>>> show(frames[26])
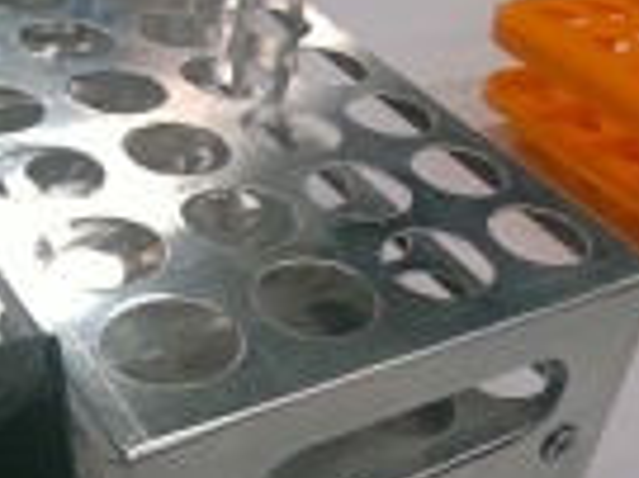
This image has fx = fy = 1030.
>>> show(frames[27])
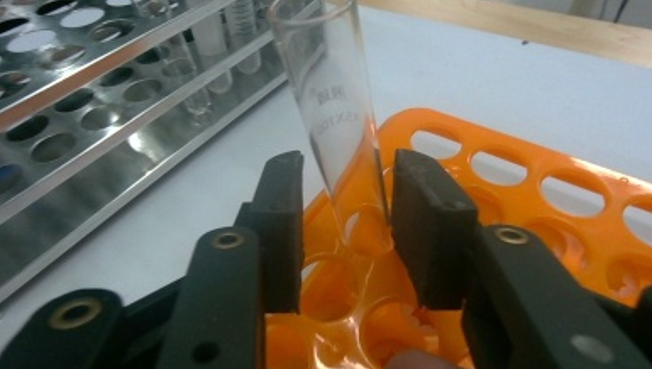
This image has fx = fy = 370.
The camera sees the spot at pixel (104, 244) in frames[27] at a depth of one hundred seventy-one millimetres.
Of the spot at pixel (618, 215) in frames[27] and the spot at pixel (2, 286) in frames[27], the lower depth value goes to the spot at pixel (618, 215) in frames[27].
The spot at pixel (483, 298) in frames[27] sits sixty-nine millimetres from the camera.
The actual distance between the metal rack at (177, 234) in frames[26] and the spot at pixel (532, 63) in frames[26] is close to one hundred ninety-nine millimetres.
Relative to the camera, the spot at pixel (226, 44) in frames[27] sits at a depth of one hundred ninety-seven millimetres.
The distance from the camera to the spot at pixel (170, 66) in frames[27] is one hundred eighty-four millimetres.
